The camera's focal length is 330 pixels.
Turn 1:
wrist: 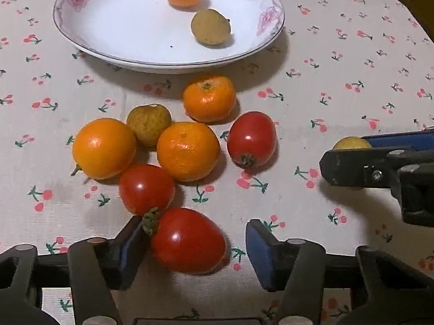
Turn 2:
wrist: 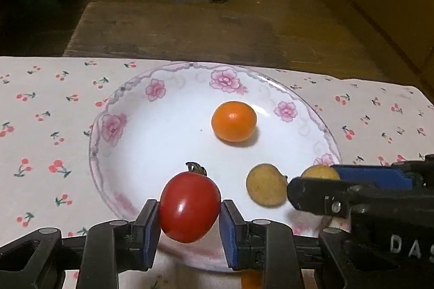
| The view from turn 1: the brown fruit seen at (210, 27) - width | 1.2 inches. |
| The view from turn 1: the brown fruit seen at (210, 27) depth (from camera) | 9.3 inches. |
